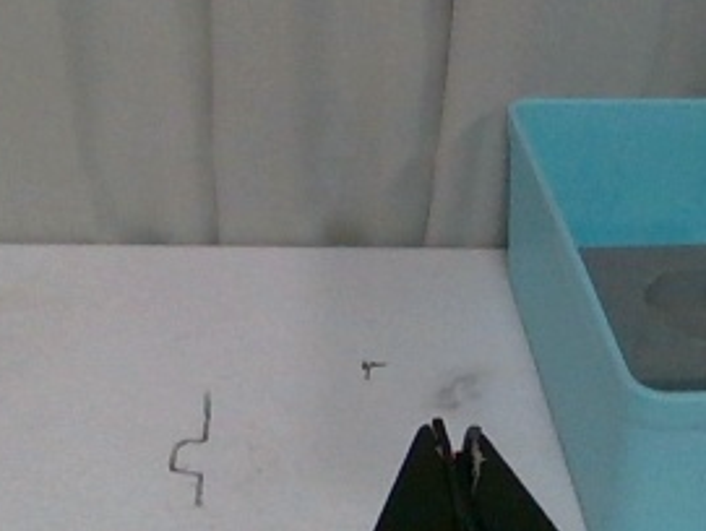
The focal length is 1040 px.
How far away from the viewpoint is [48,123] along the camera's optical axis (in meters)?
0.541

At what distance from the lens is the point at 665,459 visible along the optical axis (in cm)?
36.6

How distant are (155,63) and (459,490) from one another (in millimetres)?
468

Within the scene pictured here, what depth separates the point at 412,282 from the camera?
1.883 ft

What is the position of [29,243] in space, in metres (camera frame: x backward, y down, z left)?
(-0.598, -0.013, 0.187)

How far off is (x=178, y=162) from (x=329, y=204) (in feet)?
0.285

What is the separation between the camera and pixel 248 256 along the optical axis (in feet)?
1.946

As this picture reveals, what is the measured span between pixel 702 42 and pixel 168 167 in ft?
0.952

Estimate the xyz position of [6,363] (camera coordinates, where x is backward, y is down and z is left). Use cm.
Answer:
(-51.1, 4.8, 17.1)

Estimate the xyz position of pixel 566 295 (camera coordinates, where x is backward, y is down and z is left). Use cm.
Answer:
(-43.5, 1.2, -8.9)

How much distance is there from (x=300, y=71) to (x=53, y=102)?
0.129m

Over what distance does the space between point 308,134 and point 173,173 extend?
8.0cm

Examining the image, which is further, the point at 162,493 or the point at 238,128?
the point at 238,128

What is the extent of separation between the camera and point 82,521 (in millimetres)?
430

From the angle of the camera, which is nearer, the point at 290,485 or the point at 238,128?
the point at 290,485

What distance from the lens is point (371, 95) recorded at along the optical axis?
21.16 inches

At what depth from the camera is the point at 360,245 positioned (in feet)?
1.981

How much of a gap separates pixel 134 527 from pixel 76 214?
216mm

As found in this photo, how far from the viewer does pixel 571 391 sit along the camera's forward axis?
439 mm

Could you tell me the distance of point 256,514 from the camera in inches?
17.16
